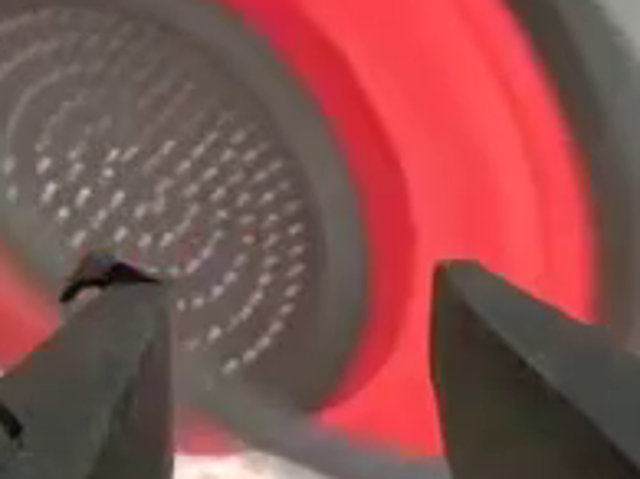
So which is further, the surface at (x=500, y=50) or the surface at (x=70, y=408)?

the surface at (x=500, y=50)

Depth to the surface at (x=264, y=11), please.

about 27.6 cm

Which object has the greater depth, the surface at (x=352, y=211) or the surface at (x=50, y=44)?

the surface at (x=352, y=211)

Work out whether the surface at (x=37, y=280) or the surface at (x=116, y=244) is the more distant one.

the surface at (x=116, y=244)

